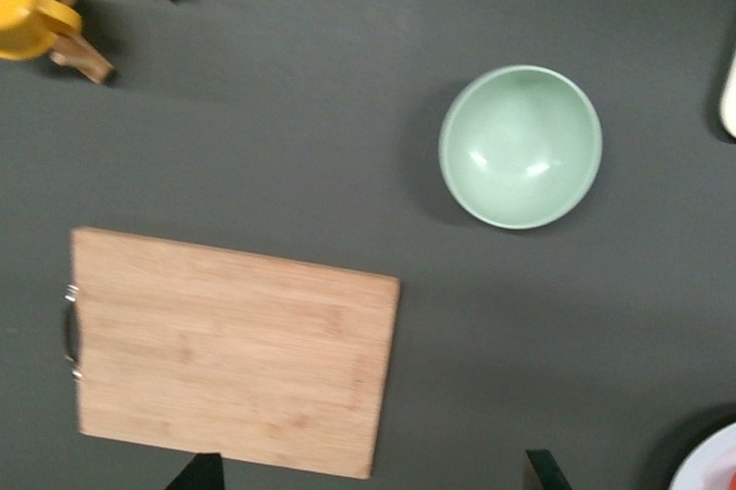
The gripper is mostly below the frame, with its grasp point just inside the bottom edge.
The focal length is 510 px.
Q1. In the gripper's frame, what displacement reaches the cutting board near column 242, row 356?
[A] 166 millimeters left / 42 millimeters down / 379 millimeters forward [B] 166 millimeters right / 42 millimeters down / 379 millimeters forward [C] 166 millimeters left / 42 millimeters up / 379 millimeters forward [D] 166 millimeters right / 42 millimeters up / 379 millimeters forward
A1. A

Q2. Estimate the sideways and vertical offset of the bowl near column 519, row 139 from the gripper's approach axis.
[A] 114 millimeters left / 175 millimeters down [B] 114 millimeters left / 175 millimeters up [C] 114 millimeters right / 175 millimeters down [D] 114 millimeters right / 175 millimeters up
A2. D

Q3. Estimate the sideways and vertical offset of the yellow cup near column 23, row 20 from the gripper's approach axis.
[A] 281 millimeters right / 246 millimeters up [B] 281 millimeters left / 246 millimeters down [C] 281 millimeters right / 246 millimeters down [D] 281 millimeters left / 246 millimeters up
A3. D

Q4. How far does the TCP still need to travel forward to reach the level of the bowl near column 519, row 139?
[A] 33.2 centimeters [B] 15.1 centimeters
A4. A

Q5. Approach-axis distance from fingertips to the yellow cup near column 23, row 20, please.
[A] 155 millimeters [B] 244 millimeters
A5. B

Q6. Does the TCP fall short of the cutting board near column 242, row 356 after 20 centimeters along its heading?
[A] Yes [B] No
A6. A

